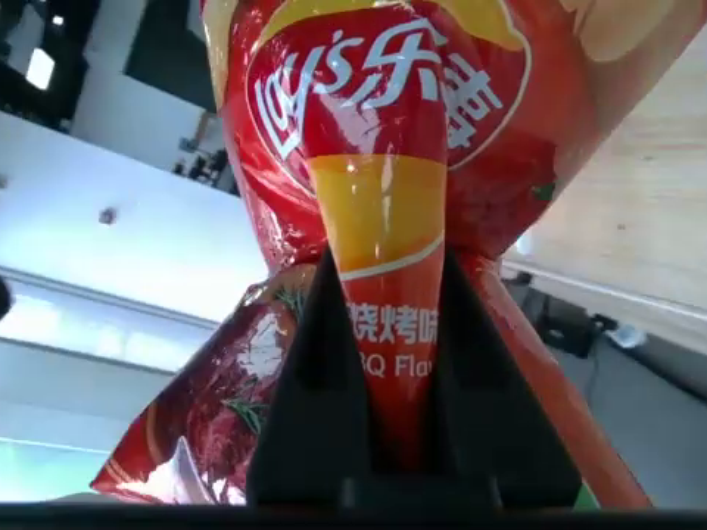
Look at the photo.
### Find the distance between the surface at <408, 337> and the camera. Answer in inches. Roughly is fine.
3 in

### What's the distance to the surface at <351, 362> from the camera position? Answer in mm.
80 mm

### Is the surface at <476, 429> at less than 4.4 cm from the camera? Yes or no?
no

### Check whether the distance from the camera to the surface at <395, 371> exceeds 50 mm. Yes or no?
yes

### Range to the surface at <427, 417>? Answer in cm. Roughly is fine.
8 cm

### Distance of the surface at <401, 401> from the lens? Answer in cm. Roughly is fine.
8 cm

